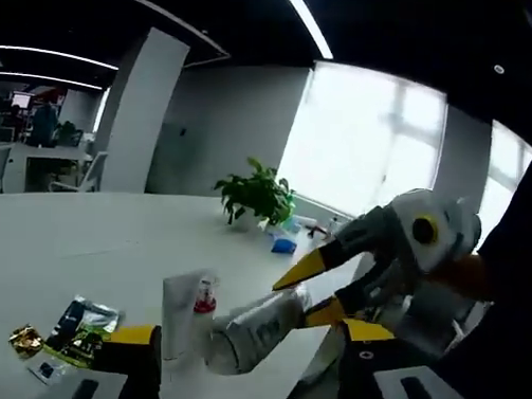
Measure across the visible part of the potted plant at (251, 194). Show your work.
Actual span ≈ 31.9 cm
Opposite edges: (237, 176), (274, 224)
Apparent span = √((274 - 237)² + (224 - 176)²) = 61 px
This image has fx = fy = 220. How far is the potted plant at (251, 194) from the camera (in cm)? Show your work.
Distance from the camera = focal length · actual span / apparent span = 220 · 31.9 / 61 = 115.0 cm
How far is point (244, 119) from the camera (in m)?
2.831
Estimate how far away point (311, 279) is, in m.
0.814
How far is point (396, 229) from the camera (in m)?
0.180
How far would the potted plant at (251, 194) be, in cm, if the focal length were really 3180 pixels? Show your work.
Distance from the camera = focal length · actual span / apparent span = 3180 · 31.9 / 61 = 1663.0 cm
